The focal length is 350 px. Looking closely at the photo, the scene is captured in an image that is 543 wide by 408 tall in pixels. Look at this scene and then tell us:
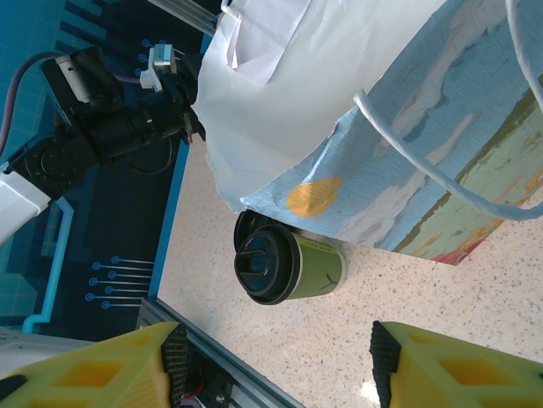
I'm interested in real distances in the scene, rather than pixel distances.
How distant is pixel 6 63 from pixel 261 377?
74.0cm

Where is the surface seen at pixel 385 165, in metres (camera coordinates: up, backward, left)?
(0.020, -0.179, -0.059)

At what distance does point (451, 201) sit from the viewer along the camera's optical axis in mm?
241

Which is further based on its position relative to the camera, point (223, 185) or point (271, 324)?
point (271, 324)

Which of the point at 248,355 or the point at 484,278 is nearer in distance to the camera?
the point at 484,278

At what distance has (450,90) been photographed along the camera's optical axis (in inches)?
6.60

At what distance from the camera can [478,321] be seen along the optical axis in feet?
1.026

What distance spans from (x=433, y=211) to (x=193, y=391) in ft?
1.704

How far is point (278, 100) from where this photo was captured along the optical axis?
0.269 m

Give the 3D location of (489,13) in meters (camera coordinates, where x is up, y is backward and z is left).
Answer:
(0.083, -0.150, -0.096)

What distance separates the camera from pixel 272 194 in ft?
0.528

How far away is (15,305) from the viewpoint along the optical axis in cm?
69.9

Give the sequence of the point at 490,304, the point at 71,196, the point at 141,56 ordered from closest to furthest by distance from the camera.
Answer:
the point at 490,304 → the point at 71,196 → the point at 141,56

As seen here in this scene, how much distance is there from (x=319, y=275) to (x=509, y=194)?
0.197 metres

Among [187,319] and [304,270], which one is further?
[187,319]

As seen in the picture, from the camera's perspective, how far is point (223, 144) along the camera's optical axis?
23.1 centimetres

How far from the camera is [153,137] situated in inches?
17.58

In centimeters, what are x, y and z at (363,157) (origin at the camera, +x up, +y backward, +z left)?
(2.2, -16.0, -4.2)

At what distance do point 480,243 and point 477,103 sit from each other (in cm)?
19.1

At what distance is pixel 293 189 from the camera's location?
0.160 metres

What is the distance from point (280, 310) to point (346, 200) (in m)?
0.358

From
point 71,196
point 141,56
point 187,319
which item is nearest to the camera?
point 187,319

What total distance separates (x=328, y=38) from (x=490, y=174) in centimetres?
15.4
